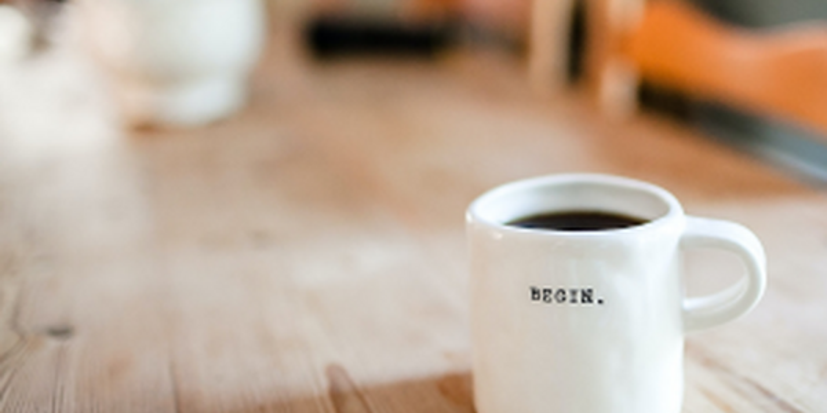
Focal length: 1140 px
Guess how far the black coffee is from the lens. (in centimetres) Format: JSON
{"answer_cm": 47.5}
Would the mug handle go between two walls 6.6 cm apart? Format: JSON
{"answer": true}
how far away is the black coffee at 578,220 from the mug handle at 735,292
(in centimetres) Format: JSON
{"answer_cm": 6.9}
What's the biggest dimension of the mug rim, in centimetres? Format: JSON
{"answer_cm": 8.4}
